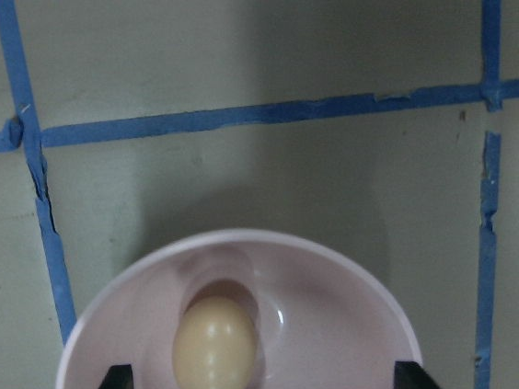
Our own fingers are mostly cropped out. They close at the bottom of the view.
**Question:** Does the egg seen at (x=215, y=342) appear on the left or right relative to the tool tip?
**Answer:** left

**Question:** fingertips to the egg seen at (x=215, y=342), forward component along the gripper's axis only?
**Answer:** 4.1 cm

